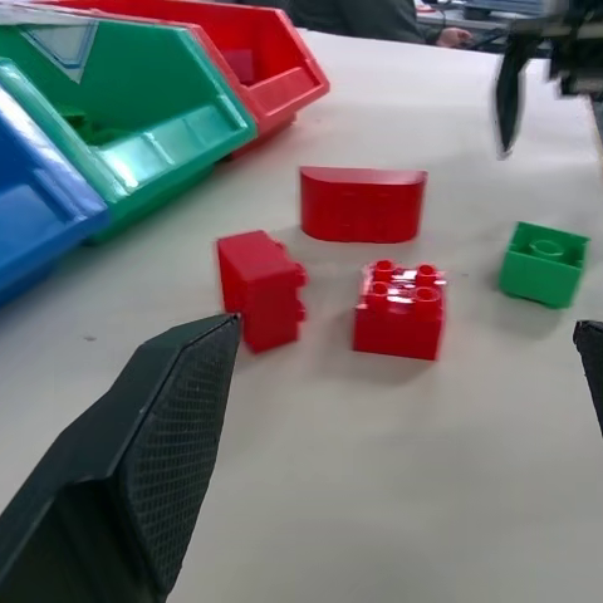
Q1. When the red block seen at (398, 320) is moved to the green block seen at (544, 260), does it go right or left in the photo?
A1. right

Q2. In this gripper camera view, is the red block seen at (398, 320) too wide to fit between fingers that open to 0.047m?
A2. nope

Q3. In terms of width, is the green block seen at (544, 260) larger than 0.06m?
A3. nope

